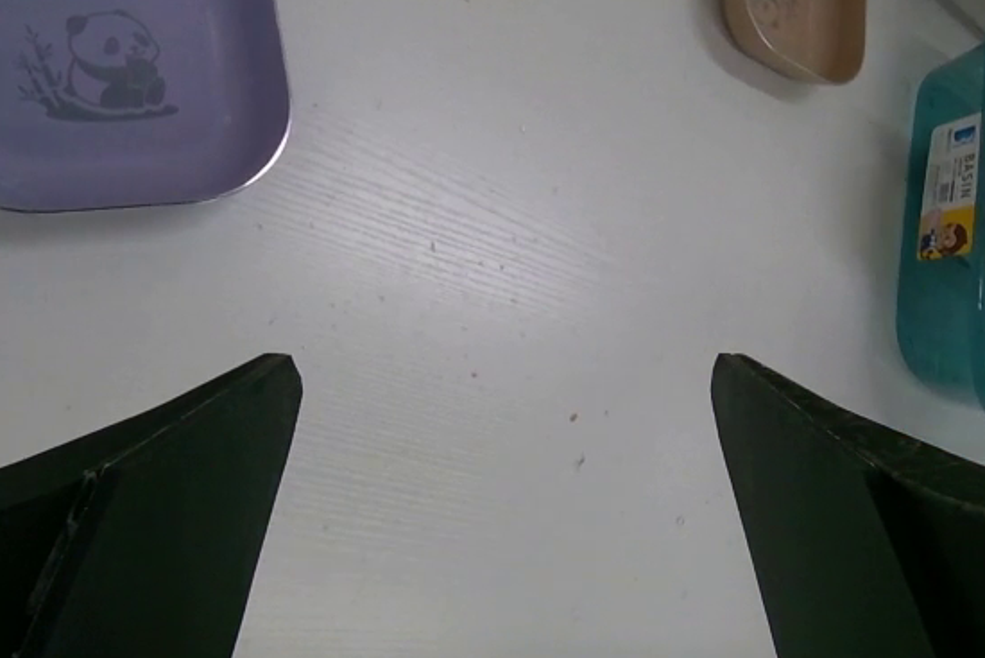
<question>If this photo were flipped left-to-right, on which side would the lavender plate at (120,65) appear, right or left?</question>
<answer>right</answer>
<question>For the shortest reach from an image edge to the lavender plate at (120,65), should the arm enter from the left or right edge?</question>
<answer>left</answer>
